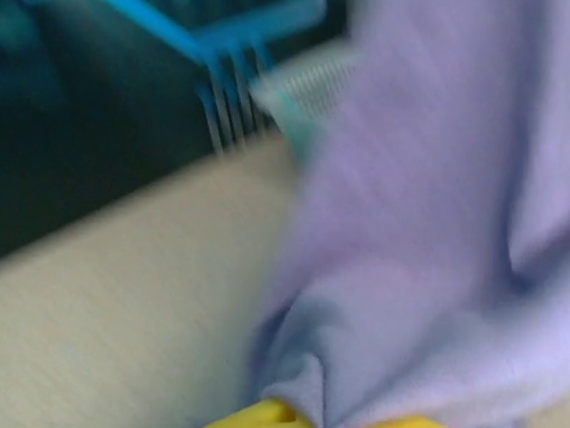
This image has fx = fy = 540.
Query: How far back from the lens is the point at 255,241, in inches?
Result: About 22.4 inches.
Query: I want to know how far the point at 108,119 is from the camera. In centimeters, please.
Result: I'd say 60.3 centimeters.
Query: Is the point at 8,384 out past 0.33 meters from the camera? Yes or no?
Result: Yes.
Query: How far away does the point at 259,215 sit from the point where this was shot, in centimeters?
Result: The camera is 60.7 centimeters from the point at 259,215.
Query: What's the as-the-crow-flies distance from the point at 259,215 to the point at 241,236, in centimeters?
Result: Somewhere around 4.0 centimeters.
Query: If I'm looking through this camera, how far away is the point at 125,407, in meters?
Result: 0.412 meters or so.
